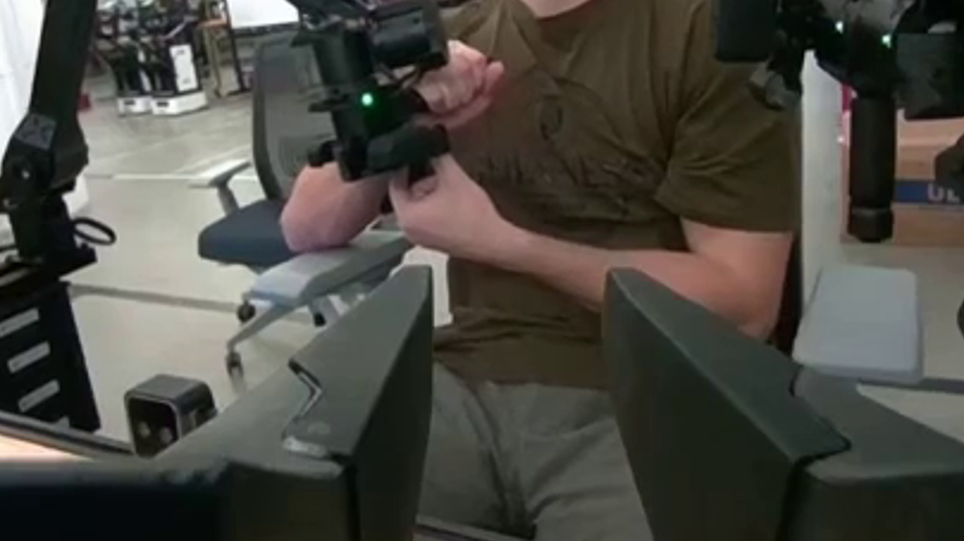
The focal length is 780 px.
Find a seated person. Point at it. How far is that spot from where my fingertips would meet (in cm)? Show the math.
Where the fingertips would meet: at (519, 299), depth ≈ 11.0 cm
Seated person: at (573, 134), depth ≈ 63.6 cm
Ahead = object depth - fingertip depth = 63.6 - 11.0 = 52.6 cm
Right of the fingertips ≈ 9.3 cm
Down from the fingertips ≈ -4.4 cm
Distance = √(ahead² + right² + down²) = √(52.6² + 9.3² + (-4.4)²) = 53.6 cm
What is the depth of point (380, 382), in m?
0.071
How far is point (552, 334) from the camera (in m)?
0.665
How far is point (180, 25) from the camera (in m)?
4.277
